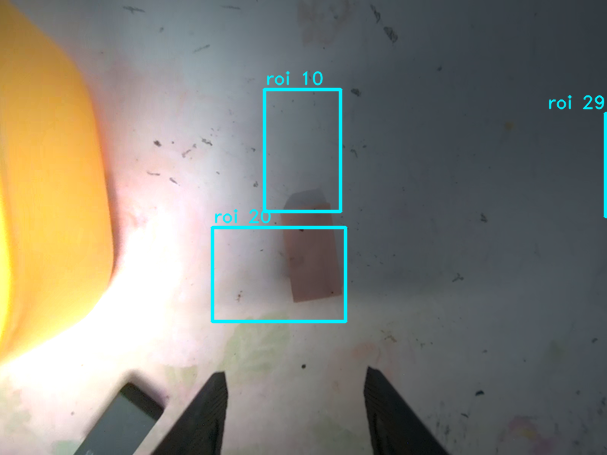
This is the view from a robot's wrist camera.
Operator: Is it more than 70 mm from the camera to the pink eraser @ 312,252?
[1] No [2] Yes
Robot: 2
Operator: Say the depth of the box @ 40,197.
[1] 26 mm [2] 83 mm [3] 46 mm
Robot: 2
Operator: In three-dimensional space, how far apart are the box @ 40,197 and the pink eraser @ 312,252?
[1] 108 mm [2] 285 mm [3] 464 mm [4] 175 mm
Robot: 1
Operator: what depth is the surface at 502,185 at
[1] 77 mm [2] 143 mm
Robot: 2
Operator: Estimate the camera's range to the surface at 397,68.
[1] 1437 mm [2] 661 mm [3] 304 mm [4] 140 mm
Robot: 4
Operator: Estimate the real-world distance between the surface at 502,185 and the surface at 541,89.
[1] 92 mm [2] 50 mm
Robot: 2
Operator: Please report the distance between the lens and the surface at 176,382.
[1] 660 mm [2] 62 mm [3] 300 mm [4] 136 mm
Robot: 4
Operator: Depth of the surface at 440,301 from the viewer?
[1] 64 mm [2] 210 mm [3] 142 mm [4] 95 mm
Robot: 3
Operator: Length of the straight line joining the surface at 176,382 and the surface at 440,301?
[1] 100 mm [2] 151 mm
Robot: 2
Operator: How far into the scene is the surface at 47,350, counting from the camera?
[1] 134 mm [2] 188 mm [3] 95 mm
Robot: 1
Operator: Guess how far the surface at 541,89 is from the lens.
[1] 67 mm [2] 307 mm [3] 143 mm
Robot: 3
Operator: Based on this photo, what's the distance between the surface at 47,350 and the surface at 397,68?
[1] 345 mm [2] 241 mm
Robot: 2
